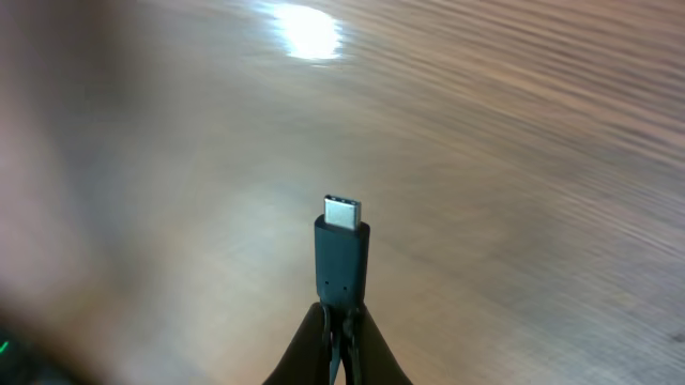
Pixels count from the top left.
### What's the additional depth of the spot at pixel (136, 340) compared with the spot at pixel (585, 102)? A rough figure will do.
157 millimetres

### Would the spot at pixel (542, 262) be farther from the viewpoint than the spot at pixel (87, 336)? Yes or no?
no

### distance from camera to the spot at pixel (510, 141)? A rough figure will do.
137 millimetres

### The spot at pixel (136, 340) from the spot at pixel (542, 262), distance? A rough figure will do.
300 millimetres

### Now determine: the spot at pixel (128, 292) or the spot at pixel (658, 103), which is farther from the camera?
the spot at pixel (128, 292)

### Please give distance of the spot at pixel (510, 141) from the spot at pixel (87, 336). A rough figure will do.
373 millimetres

